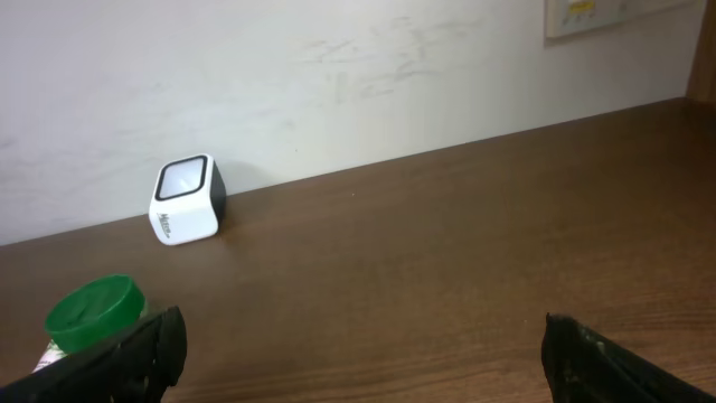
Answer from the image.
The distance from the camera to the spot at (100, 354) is 2.7 inches.
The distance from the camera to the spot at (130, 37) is 20.7 inches.
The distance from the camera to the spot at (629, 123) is 22.2 inches.
